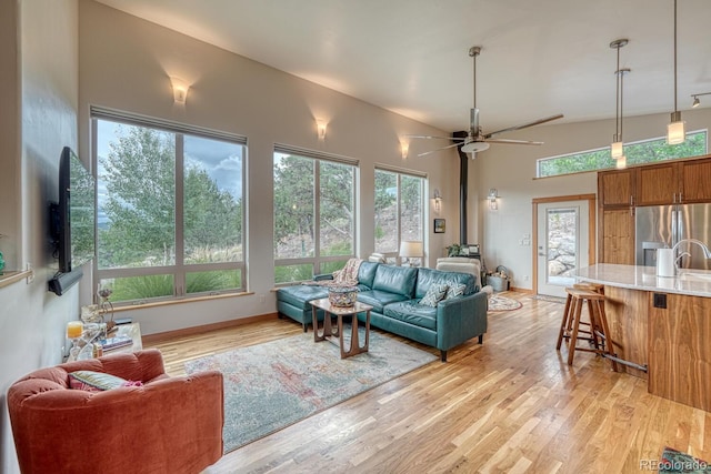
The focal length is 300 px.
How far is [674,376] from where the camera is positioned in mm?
2395

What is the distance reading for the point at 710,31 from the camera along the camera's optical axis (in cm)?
332

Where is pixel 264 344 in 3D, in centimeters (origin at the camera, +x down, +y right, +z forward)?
(131, -110, 364)

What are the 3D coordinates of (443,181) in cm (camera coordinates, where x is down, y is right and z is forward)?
(-141, 225, 760)

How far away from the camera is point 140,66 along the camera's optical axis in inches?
143

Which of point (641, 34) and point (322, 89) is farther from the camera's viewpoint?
point (322, 89)

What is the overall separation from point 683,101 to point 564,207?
236cm

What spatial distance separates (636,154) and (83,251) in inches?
329

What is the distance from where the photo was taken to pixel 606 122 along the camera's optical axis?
596 centimetres

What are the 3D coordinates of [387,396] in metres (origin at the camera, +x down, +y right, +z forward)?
(1.35, 0.27, 2.52)

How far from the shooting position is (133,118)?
12.0 ft

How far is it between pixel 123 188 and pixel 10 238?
2.47 m

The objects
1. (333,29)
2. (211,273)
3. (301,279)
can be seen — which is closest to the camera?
(333,29)

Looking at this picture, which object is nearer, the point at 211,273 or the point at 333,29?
the point at 333,29

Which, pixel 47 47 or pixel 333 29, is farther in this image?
pixel 333 29

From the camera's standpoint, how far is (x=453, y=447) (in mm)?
1913

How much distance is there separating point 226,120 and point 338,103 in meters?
2.13

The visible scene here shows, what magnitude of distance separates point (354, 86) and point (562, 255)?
548 cm

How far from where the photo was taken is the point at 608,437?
199 centimetres

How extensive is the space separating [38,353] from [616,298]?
4.75 meters

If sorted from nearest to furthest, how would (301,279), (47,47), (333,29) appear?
(47,47)
(333,29)
(301,279)

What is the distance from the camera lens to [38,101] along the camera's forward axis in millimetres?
1874

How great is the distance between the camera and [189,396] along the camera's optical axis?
1401 millimetres
